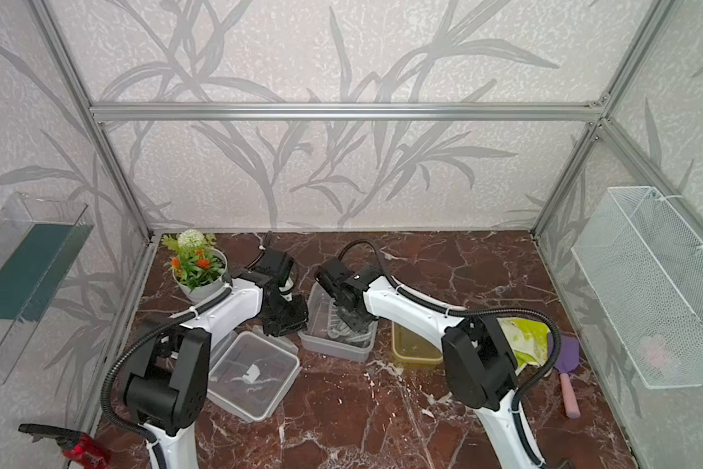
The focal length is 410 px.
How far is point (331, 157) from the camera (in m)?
1.085
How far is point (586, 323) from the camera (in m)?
1.069
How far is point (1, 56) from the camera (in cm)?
72.8
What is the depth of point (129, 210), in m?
1.156
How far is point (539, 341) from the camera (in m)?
0.969
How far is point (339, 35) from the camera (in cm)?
85.6
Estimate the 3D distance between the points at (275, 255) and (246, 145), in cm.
39.8
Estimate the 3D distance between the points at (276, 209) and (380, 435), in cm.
67.9
